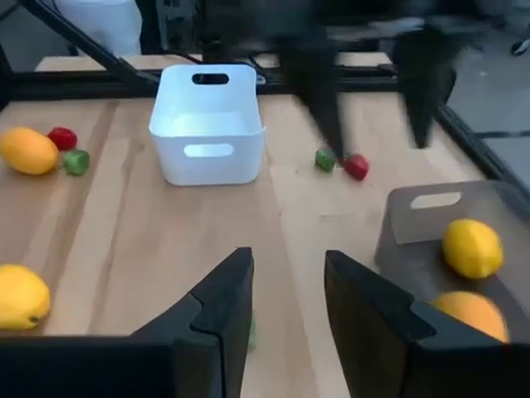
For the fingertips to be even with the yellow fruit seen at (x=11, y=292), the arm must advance 15 centimeters.
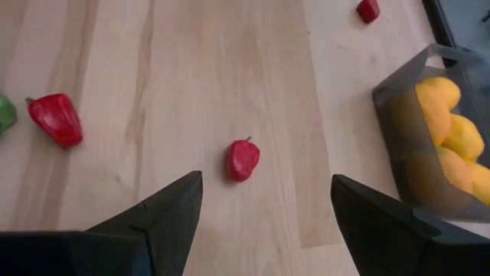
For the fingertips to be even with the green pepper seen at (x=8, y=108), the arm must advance 6 centimeters.
